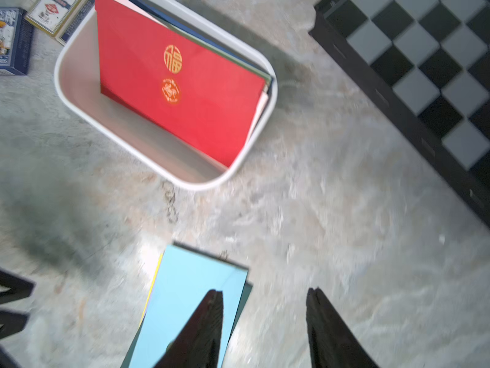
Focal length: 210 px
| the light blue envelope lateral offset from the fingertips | Left: 94 millimeters. |
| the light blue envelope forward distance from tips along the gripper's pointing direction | 129 millimeters. |
